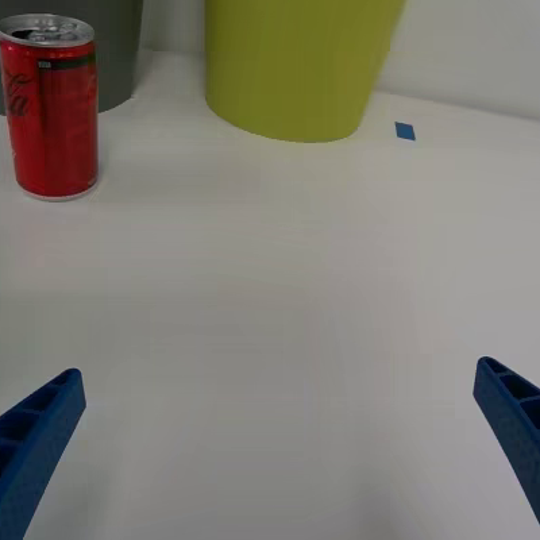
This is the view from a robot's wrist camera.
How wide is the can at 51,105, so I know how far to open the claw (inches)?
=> 2.0 inches.
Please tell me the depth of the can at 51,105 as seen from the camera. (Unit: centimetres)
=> 30.4 centimetres.
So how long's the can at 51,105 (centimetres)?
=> 11.2 centimetres.
